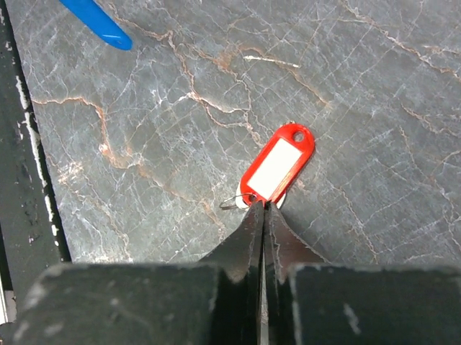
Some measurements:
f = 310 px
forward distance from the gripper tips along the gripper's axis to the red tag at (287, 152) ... 0.026 m
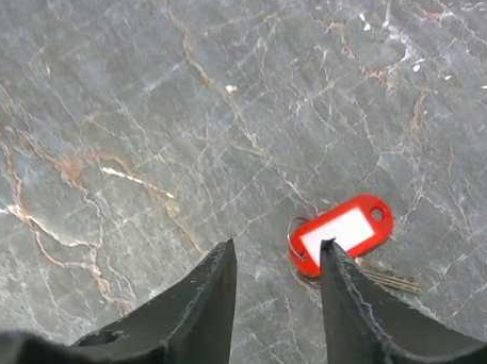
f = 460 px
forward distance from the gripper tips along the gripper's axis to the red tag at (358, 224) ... 0.033 m
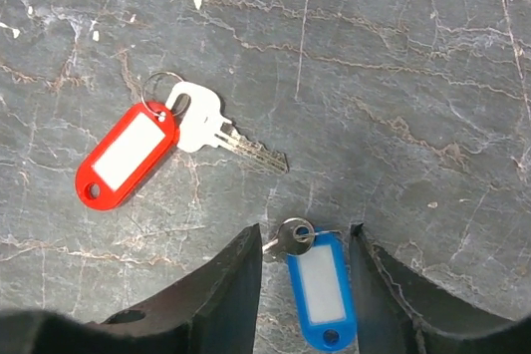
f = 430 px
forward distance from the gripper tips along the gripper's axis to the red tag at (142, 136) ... 0.037 m
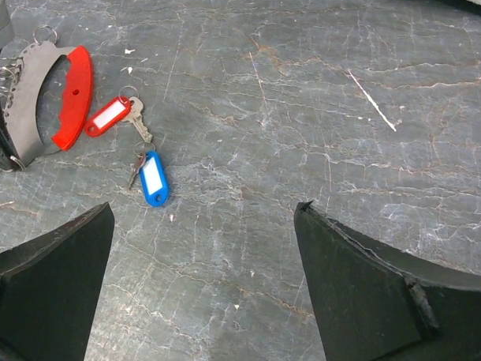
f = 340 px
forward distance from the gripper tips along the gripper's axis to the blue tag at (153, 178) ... 0.084 m
